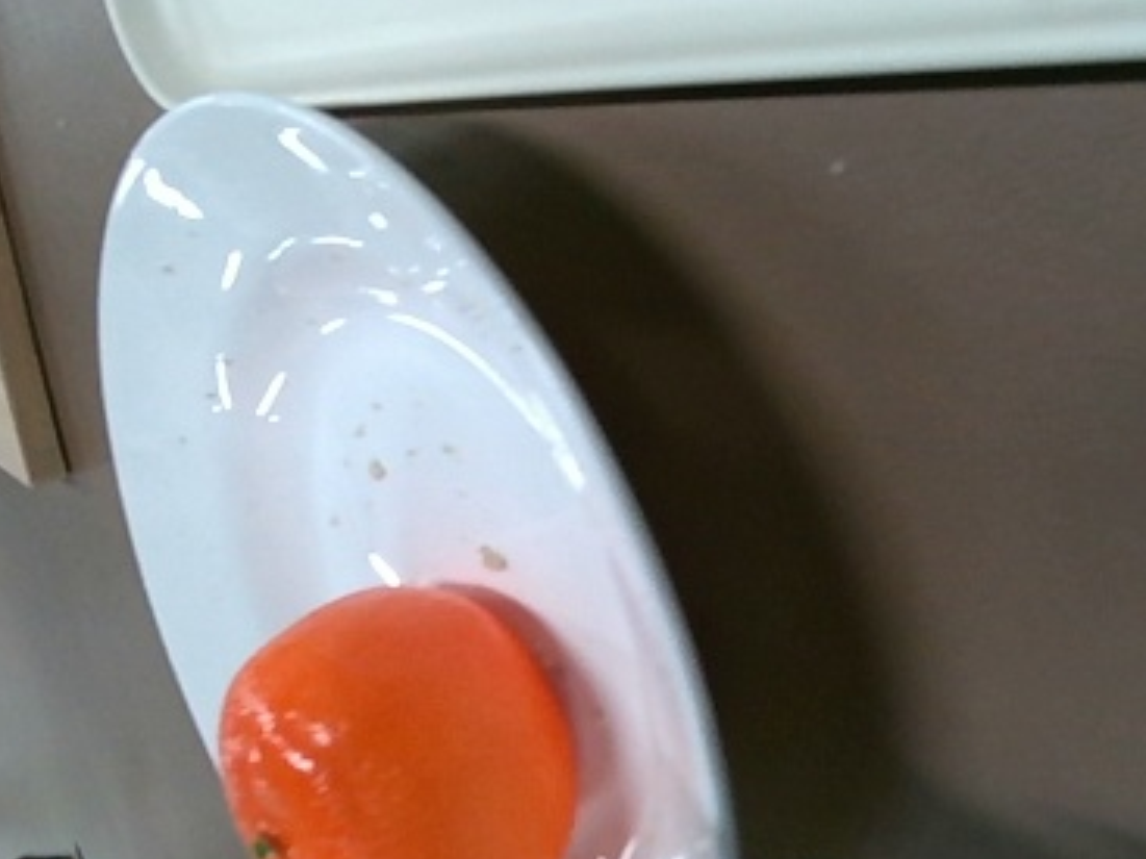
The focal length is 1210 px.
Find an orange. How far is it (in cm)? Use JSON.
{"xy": [398, 741], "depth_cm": 21.5}
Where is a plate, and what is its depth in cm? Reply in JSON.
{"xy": [341, 407], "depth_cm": 26.8}
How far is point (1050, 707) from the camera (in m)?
0.159
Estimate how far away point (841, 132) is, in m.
0.158
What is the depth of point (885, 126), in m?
0.153
